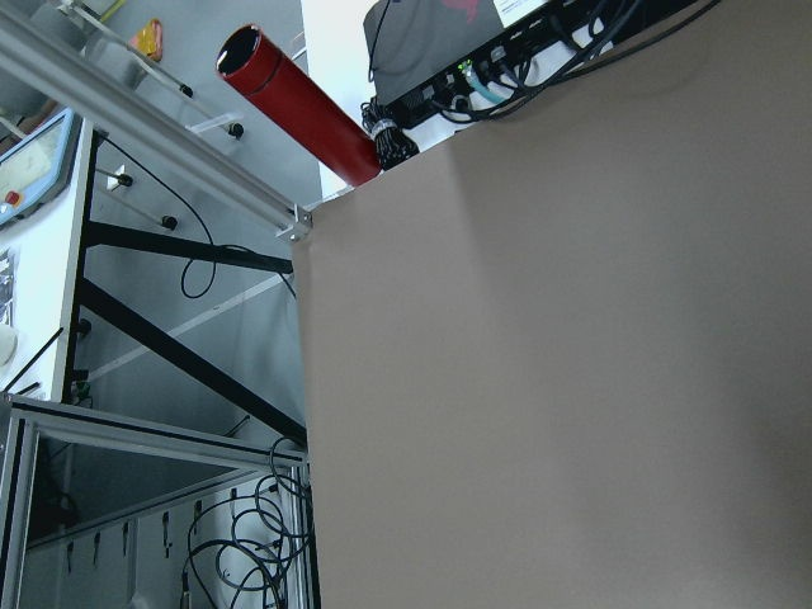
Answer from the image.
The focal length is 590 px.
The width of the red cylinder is 2.2 in.
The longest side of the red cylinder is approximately 7.7 in.
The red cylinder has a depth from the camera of 22.9 in.
